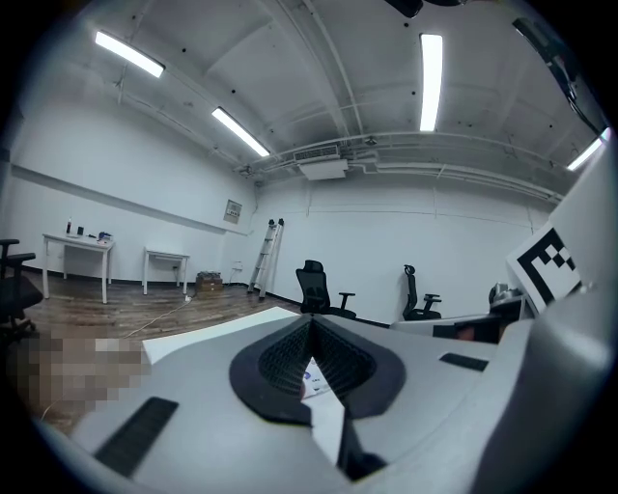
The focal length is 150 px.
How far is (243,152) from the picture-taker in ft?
9.387

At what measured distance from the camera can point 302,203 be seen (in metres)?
3.280

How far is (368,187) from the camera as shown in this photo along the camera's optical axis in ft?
8.764

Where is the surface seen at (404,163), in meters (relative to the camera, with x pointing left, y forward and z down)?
(-1.513, 1.893, -1.315)

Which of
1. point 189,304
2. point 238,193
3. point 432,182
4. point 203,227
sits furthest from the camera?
point 238,193

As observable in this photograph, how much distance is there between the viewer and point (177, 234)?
2328 mm

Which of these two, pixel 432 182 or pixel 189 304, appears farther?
pixel 432 182

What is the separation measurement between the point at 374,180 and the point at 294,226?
1.938m

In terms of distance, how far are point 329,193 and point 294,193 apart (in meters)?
0.892

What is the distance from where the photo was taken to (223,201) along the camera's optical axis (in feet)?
10.205

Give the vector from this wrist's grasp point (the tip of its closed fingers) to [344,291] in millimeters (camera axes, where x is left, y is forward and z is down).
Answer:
(-646, 2469, 791)

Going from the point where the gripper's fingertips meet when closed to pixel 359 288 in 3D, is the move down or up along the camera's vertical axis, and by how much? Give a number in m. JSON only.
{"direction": "down", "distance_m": 0.713}

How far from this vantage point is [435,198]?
82.42 inches

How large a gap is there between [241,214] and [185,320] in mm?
2870

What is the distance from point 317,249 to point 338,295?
99.9 centimetres

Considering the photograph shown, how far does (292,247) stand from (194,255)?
2.171 m

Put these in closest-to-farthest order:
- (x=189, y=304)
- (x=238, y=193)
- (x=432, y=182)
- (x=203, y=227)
(x=189, y=304) → (x=432, y=182) → (x=203, y=227) → (x=238, y=193)

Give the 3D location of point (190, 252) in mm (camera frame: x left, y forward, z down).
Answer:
(2506, 2610, 131)

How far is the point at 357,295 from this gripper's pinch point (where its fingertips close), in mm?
2645

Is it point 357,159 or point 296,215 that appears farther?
point 296,215

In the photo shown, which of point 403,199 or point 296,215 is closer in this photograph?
point 403,199

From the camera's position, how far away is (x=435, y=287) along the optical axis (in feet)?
6.321

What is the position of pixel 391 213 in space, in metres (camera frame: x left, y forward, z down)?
(-1.505, 2.414, -0.591)

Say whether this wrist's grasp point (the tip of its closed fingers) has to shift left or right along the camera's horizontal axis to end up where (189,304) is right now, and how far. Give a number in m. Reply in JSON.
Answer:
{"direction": "left", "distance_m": 1.878}

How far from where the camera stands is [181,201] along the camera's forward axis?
2.269 m

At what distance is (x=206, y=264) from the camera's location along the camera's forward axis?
2.938m

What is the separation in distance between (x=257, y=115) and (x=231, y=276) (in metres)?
3.641
